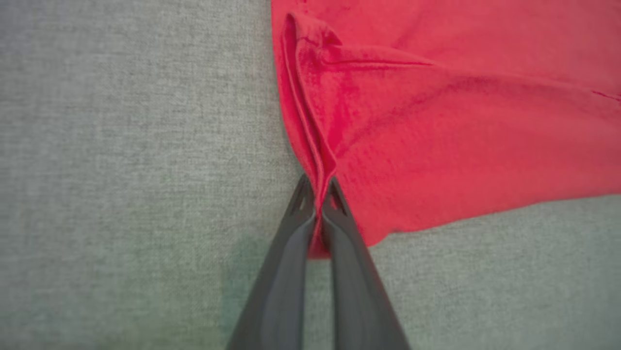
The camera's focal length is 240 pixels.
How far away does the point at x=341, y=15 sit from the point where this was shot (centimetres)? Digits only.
11.8
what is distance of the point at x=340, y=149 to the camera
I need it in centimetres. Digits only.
10.4
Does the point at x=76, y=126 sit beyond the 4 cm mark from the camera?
yes
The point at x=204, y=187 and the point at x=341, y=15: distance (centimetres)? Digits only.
10.5
